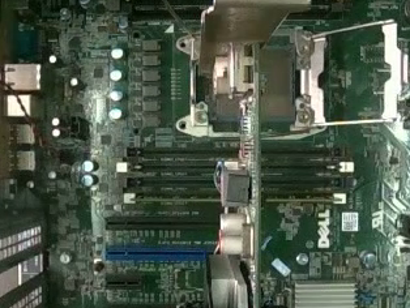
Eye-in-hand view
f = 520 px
Q: Using depth, how far is the CPU socket at x=292, y=76 from pixel x=141, y=298? Use a full sentence.
A: A string stretched from the CPU socket at x=292, y=76 to pixel x=141, y=298 would measure 0.185 meters.
Q: Please tell me the depth of pixel x=302, y=144 as seen from the camera. Use a full sentence.
A: Relative to the camera, pixel x=302, y=144 sits at a depth of 0.354 meters.
Q: Find the depth of the CPU socket at x=292, y=76. Use a full sentence.
A: The estimated depth of the CPU socket at x=292, y=76 from the camera is 0.353 meters.
Q: How far do you reckon pixel x=317, y=138 is from pixel x=405, y=293? Use a full sentence.
A: The distance separating pixel x=317, y=138 and pixel x=405, y=293 is roughly 0.122 meters.
